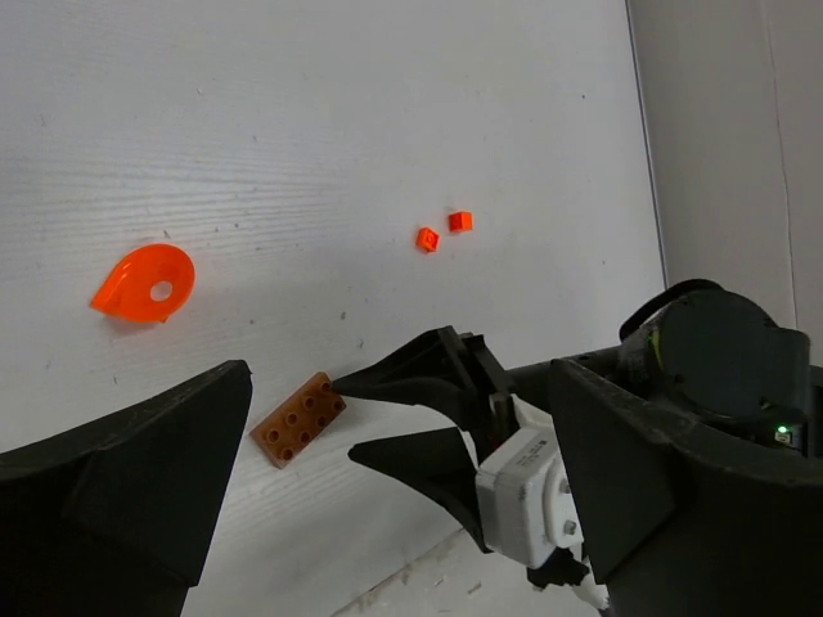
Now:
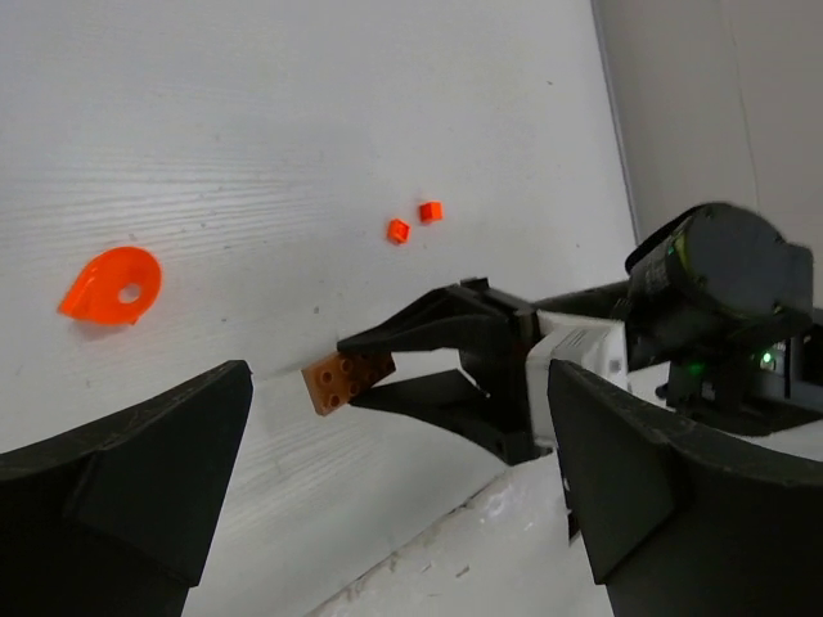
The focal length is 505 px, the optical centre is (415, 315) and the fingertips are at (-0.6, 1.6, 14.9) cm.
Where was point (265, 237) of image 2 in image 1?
[296, 240]
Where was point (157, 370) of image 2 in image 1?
[183, 370]
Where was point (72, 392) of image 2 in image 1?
[99, 388]
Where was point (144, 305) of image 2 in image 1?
[175, 303]
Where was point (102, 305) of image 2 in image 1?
[133, 301]
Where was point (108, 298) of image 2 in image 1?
[140, 295]
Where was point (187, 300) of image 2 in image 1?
[217, 300]
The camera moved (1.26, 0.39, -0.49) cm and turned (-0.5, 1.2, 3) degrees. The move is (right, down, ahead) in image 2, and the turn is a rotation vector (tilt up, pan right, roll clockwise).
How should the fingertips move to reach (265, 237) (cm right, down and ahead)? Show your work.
Match in image 1: (296, 240)
Lens distortion: small
With the camera's turn undone = (296, 240) rotated by (0.5, -1.2, -3) degrees = (281, 242)
Parallax in x = 281 − 265 = 16 px
Pixels from centre = 281 − 415 = -134 px
Depth = (focal length × move right − pixels from centre × move ahead) / parallax = (505 × 1.26 − (-134) × (-0.49)) / 16 = (636.3 − 65.66) / 16 = 570.64 / 16 = 35.7 cm
Right of the camera = (x − centre x) × depth / focal length = (265 − 415) × 35.7 / 505 = -10.6 cm
Down from the camera = (y − centre y) × depth / focal length = (237 − 315) × 35.7 / 505 = -5.5 cm
From the fingertips = (right, down, depth) − fingertips = (-10.6, -5.5, 35.7) − (-0.6, 1.6, 14.9) = (-10.0, -7.1, 20.8) cm
If I closed now, would that point be between the fingertips? no
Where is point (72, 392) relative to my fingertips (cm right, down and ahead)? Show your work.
Match in image 1: (99, 388)
Lens distortion: small
With the camera's turn undone = (99, 388) rotated by (0.5, -1.2, -3) degrees = (89, 401)
Parallax in x = 89 − 72 = 17 px
Pixels from centre = 89 − 415 = -326 px
Depth = (focal length × move right − pixels from centre × move ahead) / parallax = (505 × 1.26 − (-326) × (-0.49)) / 17 = (636.3 − 159.74) / 17 = 476.56 / 17 = 28.0 cm
Right of the camera ≈ -19.3 cm
Down from the camera ≈ 4.3 cm
From the fingertips = (right, down, depth) − fingertips = (-19.3, 4.3, 28.0) − (-0.6, 1.6, 14.9) = (-18.7, 2.7, 13.1) cm
If I closed now, would that point be between the fingertips? no
